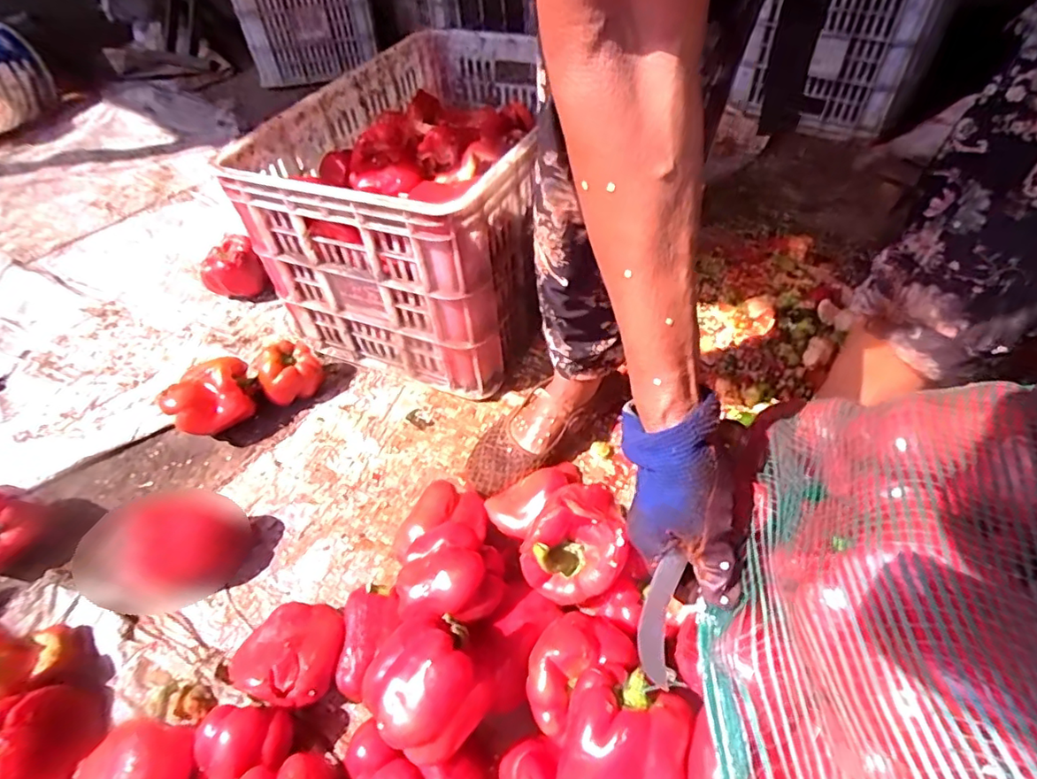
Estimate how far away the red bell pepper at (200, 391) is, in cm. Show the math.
Edges: (160, 409), (247, 365)
Actual span ~ 12.8 cm
Span in pixels = sqrt((247 - 160)**2 + (409 - 365)**2) = 97 px
Focal length ~ 570 px
Depth = focal length * actual span / span in pixels = 570 * 12.8 / 97 = 75.2 cm
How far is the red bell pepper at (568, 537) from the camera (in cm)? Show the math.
Edges: (574, 483), (574, 606)
Actual span ~ 11.2 cm
Span in pixels = 606 - 483 = 123 px
Depth = focal length * actual span / span in pixels = 570 * 11.2 / 123 = 51.9 cm
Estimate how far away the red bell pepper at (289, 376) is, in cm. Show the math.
Edges: (256, 375), (324, 375)
Actual span ~ 9.4 cm
Span in pixels = 324 - 256 = 68 px
Depth = focal length * actual span / span in pixels = 570 * 9.4 / 68 = 78.8 cm
